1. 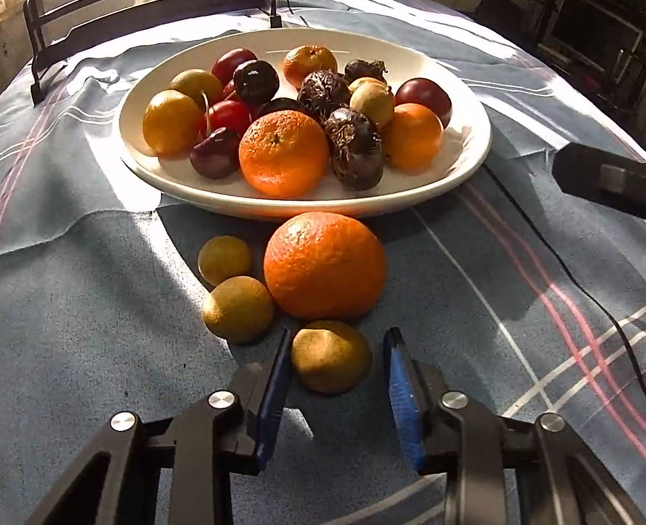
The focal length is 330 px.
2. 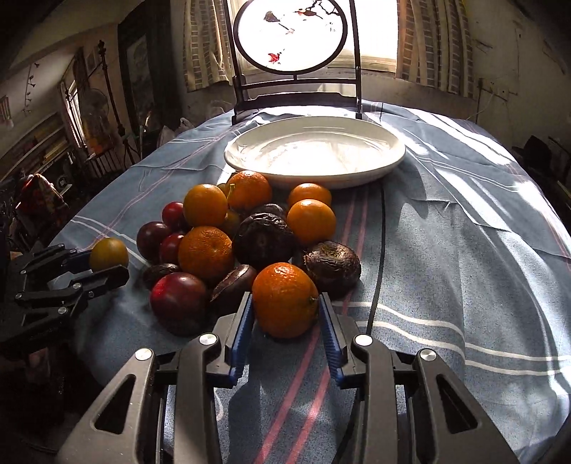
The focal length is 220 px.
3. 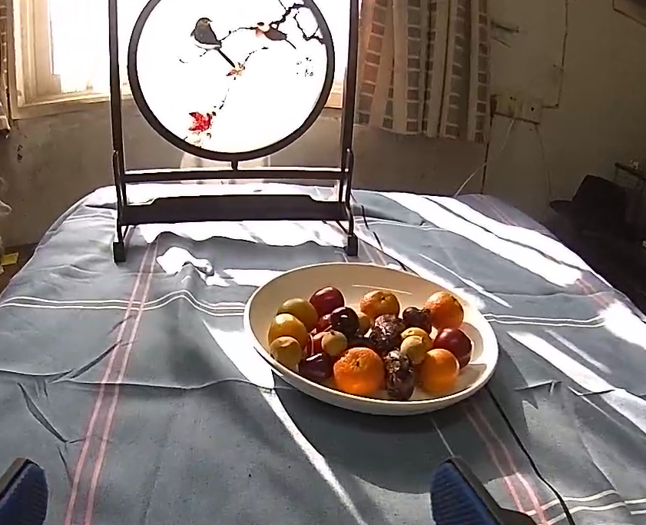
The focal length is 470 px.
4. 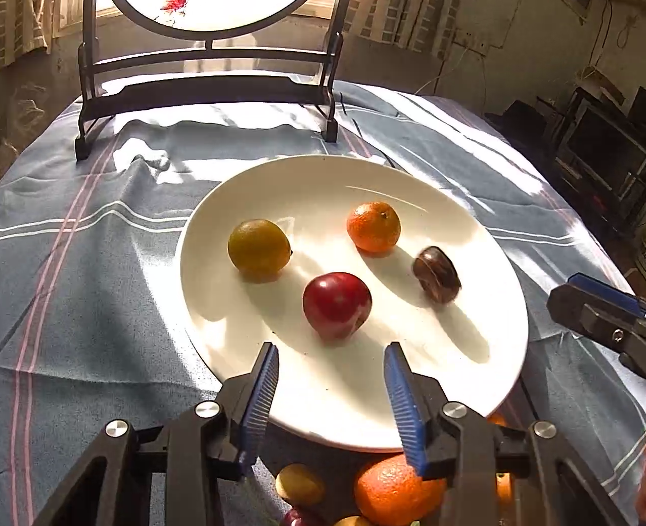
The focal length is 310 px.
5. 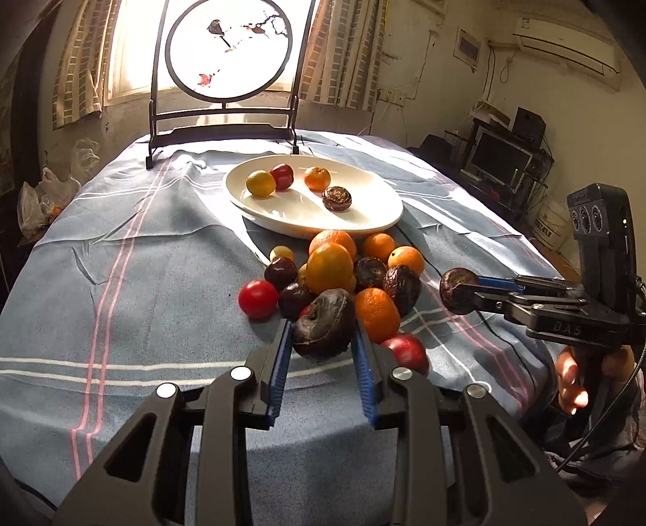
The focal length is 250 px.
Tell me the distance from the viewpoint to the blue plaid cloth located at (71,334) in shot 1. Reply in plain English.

Depth: 121mm.

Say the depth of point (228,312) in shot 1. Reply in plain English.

115mm from the camera.

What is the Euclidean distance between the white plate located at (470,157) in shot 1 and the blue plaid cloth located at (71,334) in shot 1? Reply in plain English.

Somewhere around 226mm.

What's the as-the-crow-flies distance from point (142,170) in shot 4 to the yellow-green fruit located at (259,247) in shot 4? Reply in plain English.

Around 181mm, point to point.

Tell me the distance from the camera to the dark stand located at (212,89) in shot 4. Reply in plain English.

Close to 364mm.

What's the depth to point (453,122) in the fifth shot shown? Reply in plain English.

Somewhere near 1372mm.

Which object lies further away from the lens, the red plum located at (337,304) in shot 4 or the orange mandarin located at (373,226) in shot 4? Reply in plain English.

It would be the orange mandarin.

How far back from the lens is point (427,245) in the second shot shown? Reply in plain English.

157mm from the camera.

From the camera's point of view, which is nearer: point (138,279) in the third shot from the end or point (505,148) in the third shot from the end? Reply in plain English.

It looks like point (138,279) in the third shot from the end is nearer.

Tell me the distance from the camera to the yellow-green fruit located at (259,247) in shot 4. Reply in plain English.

Approximately 193mm.

